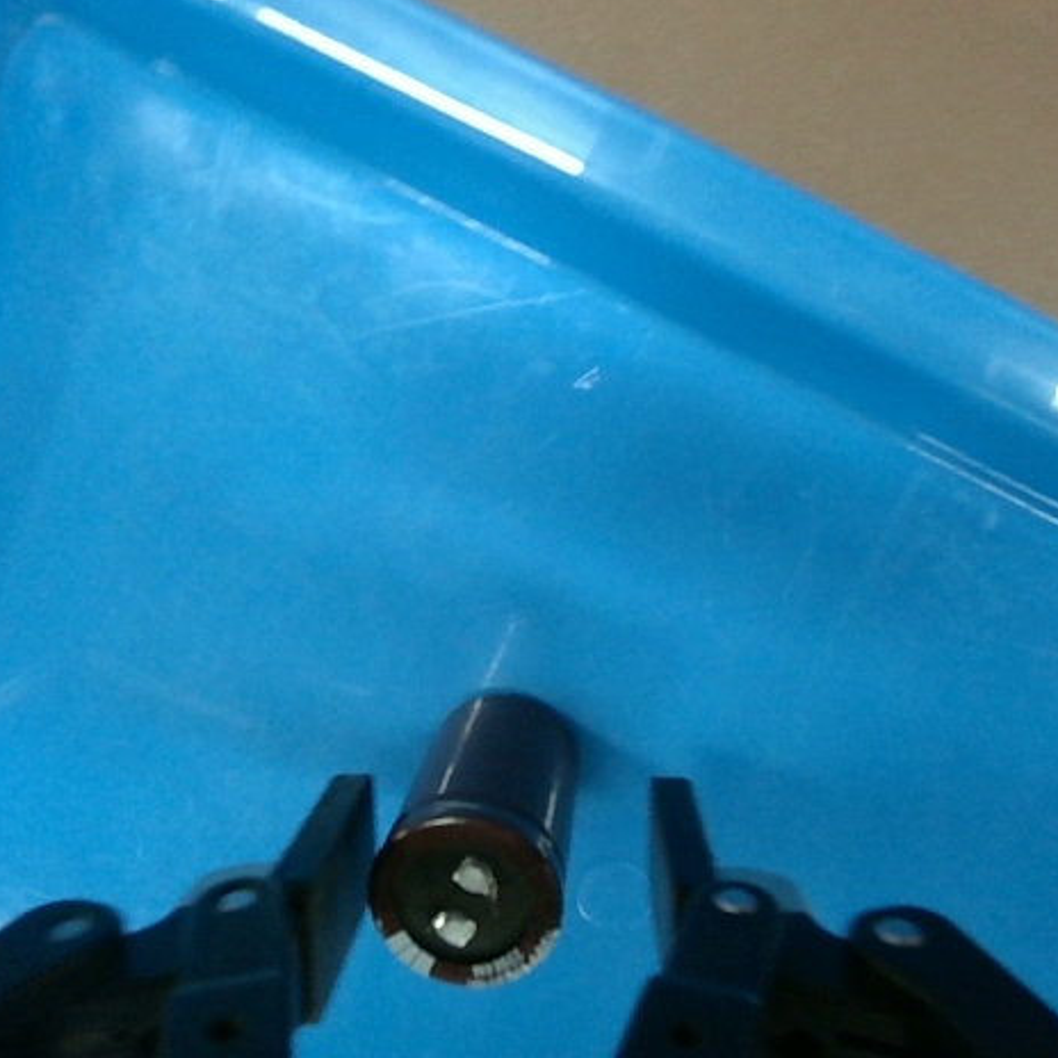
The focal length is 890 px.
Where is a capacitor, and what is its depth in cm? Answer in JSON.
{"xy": [486, 808], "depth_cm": 13.5}
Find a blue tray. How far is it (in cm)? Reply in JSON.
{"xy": [169, 420], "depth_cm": 16.9}
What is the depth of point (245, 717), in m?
0.18
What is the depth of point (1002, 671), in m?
0.17
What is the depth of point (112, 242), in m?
0.16
